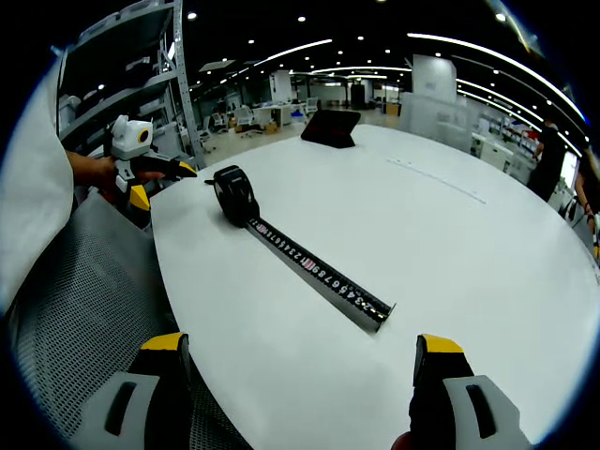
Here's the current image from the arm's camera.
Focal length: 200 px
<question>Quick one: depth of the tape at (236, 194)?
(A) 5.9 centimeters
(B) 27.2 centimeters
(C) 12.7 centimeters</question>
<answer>(B) 27.2 centimeters</answer>
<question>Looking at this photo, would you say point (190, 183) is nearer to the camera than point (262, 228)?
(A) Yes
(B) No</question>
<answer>(B) No</answer>
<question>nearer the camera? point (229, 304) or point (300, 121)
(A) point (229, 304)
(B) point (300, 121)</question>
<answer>(A) point (229, 304)</answer>
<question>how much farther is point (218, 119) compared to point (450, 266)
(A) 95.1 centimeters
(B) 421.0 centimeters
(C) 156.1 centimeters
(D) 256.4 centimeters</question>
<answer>(B) 421.0 centimeters</answer>
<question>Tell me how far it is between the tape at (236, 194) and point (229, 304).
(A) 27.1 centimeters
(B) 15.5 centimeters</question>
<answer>(B) 15.5 centimeters</answer>
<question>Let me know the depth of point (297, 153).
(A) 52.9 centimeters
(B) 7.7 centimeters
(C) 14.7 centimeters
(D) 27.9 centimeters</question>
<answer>(A) 52.9 centimeters</answer>
